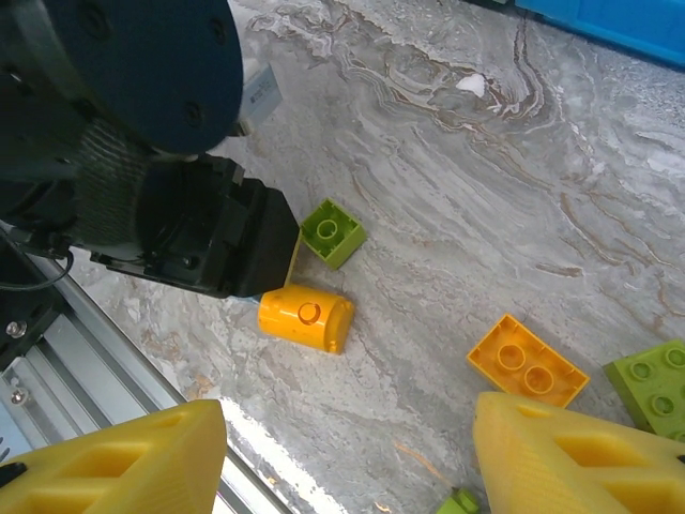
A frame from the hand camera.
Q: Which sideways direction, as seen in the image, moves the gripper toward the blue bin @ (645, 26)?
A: right
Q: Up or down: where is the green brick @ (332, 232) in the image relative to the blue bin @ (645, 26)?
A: down
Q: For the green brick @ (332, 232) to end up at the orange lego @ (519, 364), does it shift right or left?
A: right
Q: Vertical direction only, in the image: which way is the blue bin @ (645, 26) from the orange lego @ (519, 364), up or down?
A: up
